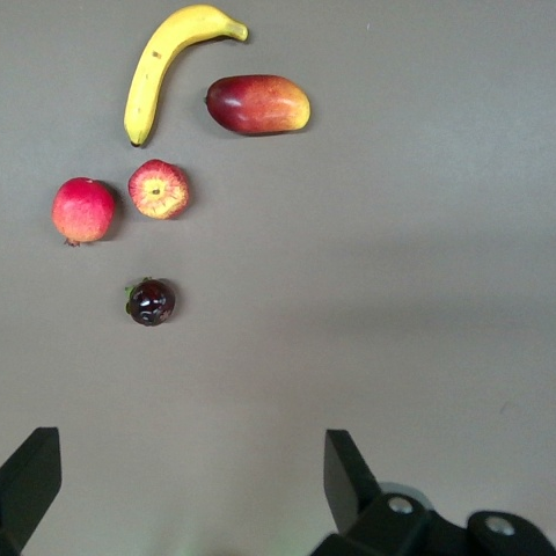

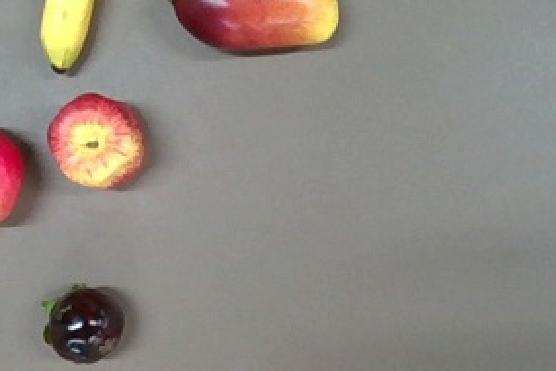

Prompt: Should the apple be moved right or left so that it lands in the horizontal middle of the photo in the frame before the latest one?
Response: right

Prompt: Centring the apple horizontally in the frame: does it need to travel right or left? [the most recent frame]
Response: right

